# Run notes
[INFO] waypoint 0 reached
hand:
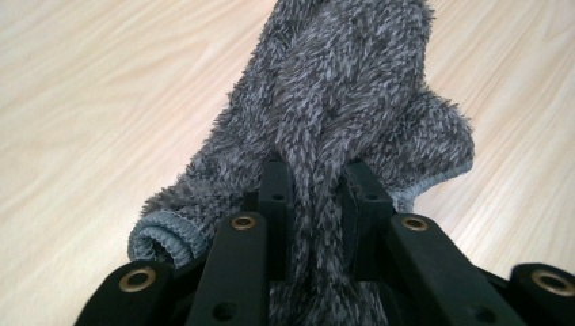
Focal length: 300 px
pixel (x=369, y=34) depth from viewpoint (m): 0.104
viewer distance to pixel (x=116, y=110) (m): 0.177
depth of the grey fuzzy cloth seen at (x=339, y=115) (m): 0.097
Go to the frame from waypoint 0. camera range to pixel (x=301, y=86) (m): 0.099
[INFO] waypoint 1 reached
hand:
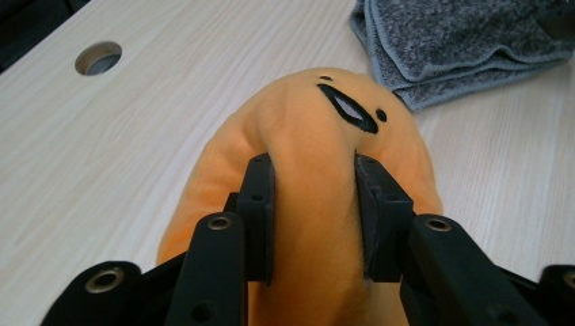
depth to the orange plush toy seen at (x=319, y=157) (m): 0.095
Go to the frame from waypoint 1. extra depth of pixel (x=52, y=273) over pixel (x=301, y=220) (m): 0.115
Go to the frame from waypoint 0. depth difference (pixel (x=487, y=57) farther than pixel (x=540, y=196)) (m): 0.042
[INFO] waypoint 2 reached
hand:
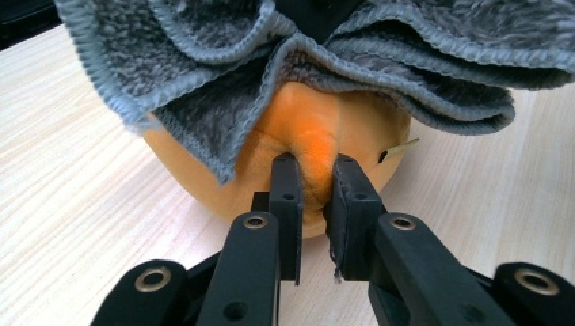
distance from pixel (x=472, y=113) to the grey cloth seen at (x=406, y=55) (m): 0.028
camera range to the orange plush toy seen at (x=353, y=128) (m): 0.096
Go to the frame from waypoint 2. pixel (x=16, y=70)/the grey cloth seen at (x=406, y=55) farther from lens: pixel (x=16, y=70)
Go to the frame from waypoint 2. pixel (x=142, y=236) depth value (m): 0.175
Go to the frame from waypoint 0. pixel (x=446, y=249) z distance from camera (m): 0.062
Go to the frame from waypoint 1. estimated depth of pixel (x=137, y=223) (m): 0.217
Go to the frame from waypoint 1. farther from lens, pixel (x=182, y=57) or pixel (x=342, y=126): pixel (x=182, y=57)
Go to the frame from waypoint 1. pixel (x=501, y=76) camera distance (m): 0.237
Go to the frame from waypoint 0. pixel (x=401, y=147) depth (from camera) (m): 0.101
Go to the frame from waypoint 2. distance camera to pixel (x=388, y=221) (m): 0.071
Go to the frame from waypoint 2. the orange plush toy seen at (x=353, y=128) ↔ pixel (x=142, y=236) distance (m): 0.144
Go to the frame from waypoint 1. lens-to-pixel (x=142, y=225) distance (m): 0.217
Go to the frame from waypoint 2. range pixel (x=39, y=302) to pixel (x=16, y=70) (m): 0.271
